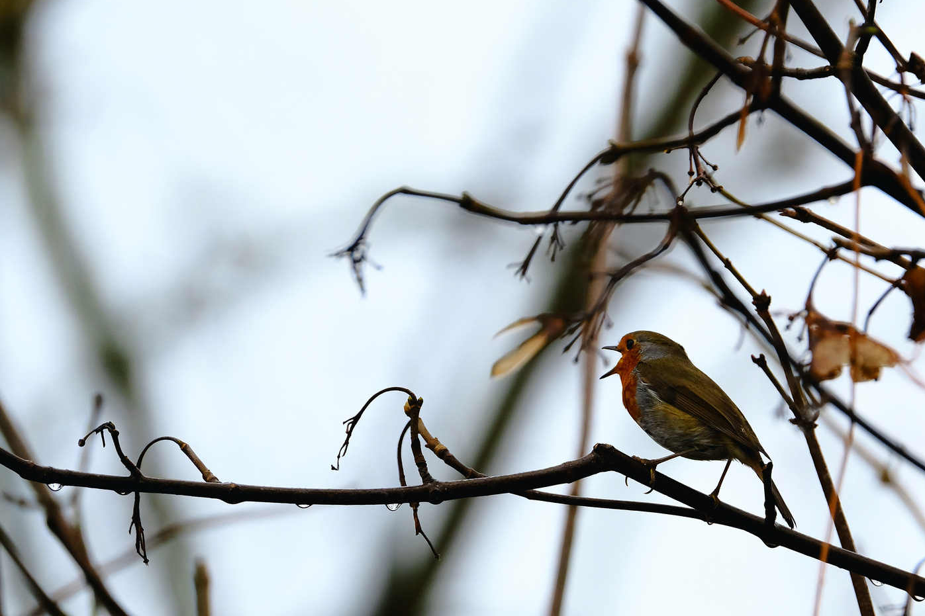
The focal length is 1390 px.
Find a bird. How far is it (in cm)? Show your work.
Pixel: (685, 408)
Endpoints: (619, 344), (792, 517)
Size in pixels = √((792 - 619)² + (517 - 344)²) = 245 px
True size ≈ 12.8 cm
Distance from the camera = focal length × true size / size in pixels = 1390 × 12.8 / 245 = 72.6 cm
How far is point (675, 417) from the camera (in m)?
0.72
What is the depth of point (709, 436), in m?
0.71
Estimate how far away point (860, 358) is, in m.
0.48
